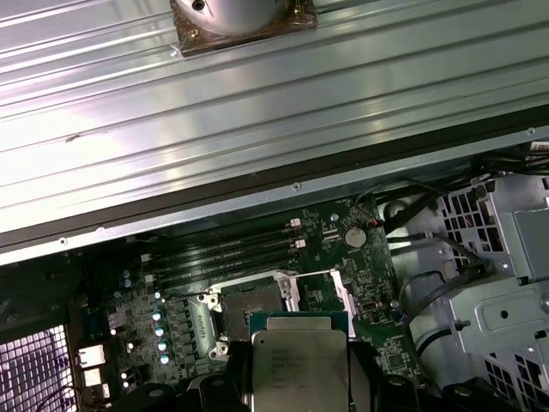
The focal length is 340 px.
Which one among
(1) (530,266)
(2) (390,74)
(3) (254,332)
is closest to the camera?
(3) (254,332)

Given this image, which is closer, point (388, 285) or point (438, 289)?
point (438, 289)

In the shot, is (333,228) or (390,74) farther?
(390,74)

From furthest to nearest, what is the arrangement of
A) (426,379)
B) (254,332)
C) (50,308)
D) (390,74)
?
(390,74) → (426,379) → (50,308) → (254,332)

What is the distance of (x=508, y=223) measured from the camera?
25.5 cm

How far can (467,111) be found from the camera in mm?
371

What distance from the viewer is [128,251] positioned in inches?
13.43

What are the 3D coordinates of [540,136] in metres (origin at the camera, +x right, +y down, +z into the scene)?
(0.154, -0.043, 0.193)

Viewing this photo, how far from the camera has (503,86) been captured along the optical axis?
0.37 meters

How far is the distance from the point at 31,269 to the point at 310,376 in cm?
20.8

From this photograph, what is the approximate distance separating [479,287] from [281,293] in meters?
0.17

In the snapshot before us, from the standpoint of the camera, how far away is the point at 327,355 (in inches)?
5.87

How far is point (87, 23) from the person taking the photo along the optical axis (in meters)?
0.40

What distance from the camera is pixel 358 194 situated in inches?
13.39

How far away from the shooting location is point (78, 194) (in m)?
0.38

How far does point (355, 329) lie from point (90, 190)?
322 mm

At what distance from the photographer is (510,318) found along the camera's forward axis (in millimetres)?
245

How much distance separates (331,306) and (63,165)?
336 mm

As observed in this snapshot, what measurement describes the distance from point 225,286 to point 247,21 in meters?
0.28

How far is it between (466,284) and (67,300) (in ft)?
1.07

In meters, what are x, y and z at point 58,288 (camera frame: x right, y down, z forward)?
(-0.171, 0.062, 0.269)

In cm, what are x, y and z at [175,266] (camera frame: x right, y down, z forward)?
(-9.7, 5.5, 33.7)

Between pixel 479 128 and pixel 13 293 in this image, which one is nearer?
pixel 479 128
